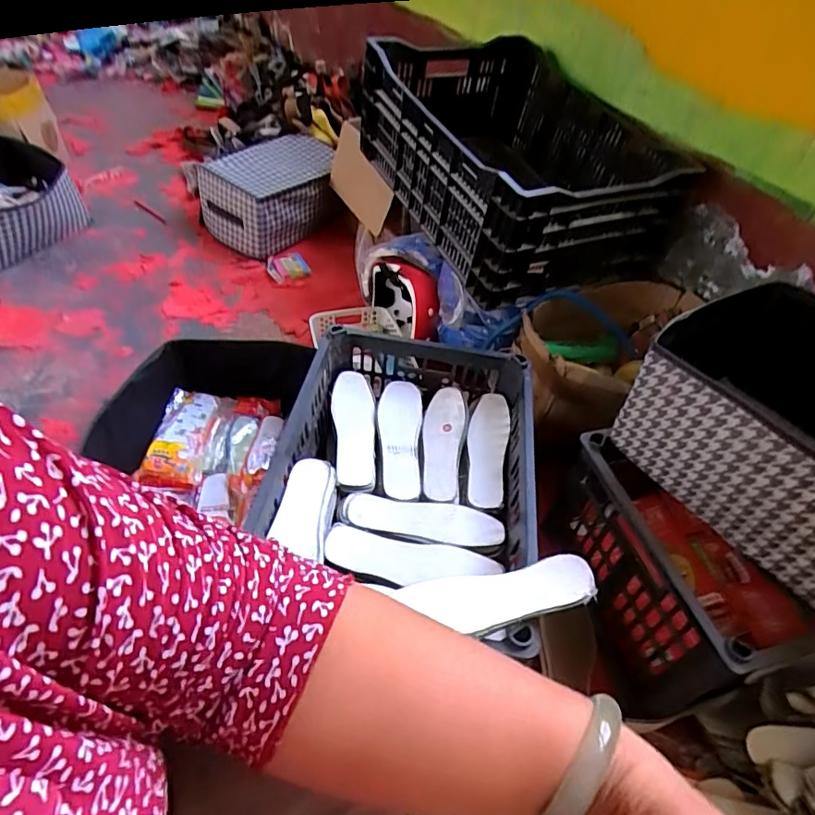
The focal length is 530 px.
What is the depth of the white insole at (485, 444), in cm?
84.0
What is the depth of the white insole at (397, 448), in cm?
83.3
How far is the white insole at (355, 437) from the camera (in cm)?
82.9
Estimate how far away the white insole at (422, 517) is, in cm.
74.2
